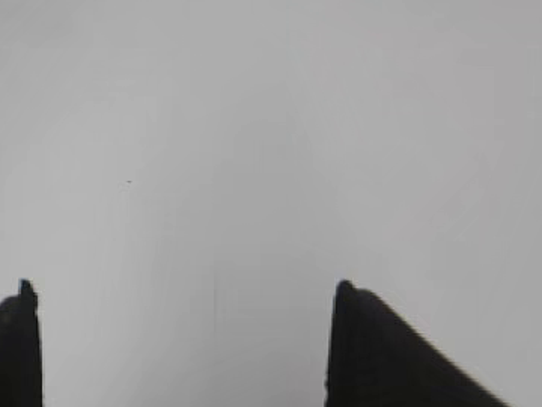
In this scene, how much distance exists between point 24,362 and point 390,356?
0.050 meters

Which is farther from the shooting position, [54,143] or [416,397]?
[54,143]

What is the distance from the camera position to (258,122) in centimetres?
42.9

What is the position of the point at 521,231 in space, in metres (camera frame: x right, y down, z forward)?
(0.132, 0.015, 0.411)

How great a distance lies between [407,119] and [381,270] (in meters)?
0.104

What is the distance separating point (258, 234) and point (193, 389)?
0.294 feet

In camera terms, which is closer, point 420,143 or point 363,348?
point 363,348

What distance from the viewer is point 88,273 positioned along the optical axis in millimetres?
363

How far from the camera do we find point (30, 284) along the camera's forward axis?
1.151 ft

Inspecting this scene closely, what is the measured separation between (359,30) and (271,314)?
0.683 ft

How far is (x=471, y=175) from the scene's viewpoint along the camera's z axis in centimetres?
42.8

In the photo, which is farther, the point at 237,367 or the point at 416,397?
the point at 237,367

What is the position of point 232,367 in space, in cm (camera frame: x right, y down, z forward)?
(-1.8, 7.7, 34.8)

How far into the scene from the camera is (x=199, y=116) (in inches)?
16.77

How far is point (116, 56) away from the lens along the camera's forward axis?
1.453ft

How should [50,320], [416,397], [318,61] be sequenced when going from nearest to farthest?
[416,397] < [50,320] < [318,61]

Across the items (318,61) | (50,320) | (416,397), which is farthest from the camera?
(318,61)

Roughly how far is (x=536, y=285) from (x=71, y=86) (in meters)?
0.276

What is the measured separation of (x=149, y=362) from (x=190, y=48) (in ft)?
0.665

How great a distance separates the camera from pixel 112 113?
41.9cm

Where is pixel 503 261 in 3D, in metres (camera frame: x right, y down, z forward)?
(0.119, 0.030, 0.400)

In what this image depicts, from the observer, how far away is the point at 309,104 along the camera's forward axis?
1.447ft

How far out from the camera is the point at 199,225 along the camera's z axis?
38.7cm
